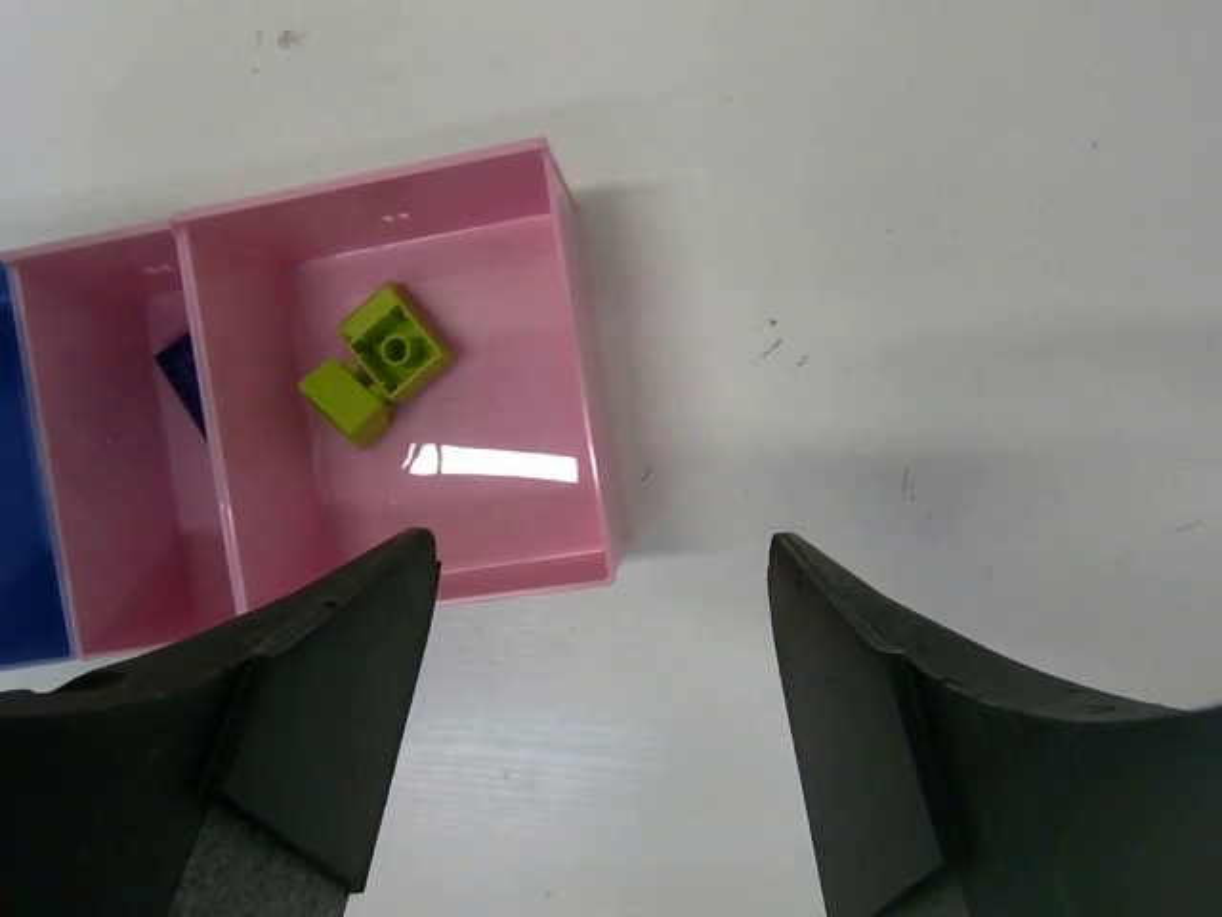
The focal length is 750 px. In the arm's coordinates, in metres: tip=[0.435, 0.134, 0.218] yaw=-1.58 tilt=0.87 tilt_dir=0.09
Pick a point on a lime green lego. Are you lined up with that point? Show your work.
Lime green lego: at (350, 402)
Spot straight below the gripper: (667, 493)
Offset right in the picture: about -0.133 m
Offset up in the picture: about 0.040 m
Picture right, in the arm's axes = (cos(yaw), sin(yaw)) = (cos(-1.58), sin(-1.58)) = (-0.009, -1.000)
Picture up, in the arm's axes = (-sin(yaw), cos(yaw)) = (1.000, -0.009)
Move = offset right * picture right + offset up * picture up = -0.133 * (-0.009, -1.000) + 0.040 * (1.000, -0.009) = (0.041, 0.133) m
New position = tip + move = (0.435, 0.134) + (0.041, 0.133) = (0.476, 0.267) m
Distance to move = sqrt(0.041^2 + 0.133^2) = 0.139 m
Lined up (within 0.02 m)? 0.139 >= 0.02, so no
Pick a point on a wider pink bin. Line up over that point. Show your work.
Wider pink bin: at (493, 459)
Spot straight below the gripper: (667, 493)
Offset right in the picture: about -0.080 m
Offset up in the picture: about 0.015 m
Picture right, in the arm's axes = (cos(yaw), sin(yaw)) = (cos(-1.58), sin(-1.58)) = (-0.009, -1.000)
Picture up, in the arm's axes = (-sin(yaw), cos(yaw)) = (1.000, -0.009)
Move = offset right * picture right + offset up * picture up = -0.080 * (-0.009, -1.000) + 0.015 * (1.000, -0.009) = (0.016, 0.080) m
New position = tip + move = (0.435, 0.134) + (0.016, 0.080) = (0.451, 0.214) m
Distance to move = sqrt(0.016^2 + 0.080^2) = 0.082 m
Lined up before moving (within 0.02 m)? 0.082 >= 0.02, so no
